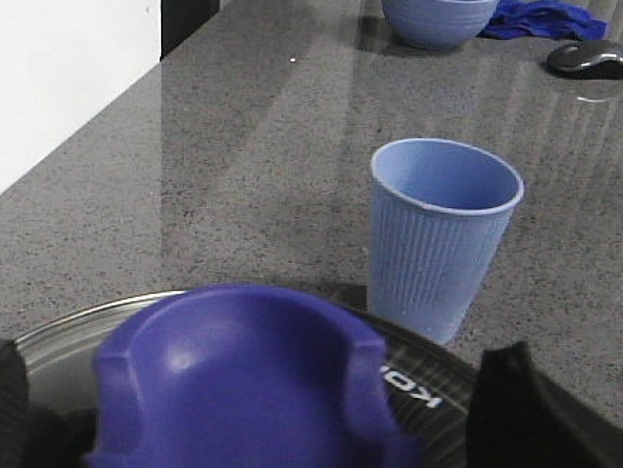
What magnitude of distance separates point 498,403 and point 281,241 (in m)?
0.41

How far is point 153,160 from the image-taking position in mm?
571

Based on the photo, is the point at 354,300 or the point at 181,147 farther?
the point at 181,147

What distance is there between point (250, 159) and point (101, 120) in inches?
5.74

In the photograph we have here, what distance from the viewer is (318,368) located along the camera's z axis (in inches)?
5.58

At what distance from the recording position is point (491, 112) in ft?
2.35

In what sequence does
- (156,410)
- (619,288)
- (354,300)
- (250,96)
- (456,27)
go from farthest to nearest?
(456,27), (250,96), (619,288), (354,300), (156,410)

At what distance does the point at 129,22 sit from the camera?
65.4 centimetres

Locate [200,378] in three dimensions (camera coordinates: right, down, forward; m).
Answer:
(-0.022, 0.029, 0.139)

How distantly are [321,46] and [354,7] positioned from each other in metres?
0.17

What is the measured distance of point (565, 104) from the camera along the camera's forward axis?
74.6 centimetres

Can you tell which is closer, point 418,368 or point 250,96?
point 418,368

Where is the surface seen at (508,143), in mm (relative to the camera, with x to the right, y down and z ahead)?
(181, -84, 662)

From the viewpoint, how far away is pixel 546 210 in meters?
0.57

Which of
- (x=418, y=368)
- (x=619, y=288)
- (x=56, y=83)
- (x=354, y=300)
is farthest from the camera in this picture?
(x=56, y=83)

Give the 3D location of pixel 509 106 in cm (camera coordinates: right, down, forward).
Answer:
(20.3, -13.2, 73.3)

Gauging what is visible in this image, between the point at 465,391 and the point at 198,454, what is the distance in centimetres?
10.5

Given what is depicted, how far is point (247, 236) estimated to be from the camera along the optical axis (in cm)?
50.2

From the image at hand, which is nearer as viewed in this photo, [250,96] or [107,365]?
[107,365]

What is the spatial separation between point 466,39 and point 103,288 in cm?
57.2

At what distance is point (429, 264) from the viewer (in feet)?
1.26

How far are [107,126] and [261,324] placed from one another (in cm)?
50.4

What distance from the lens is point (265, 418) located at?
134 millimetres
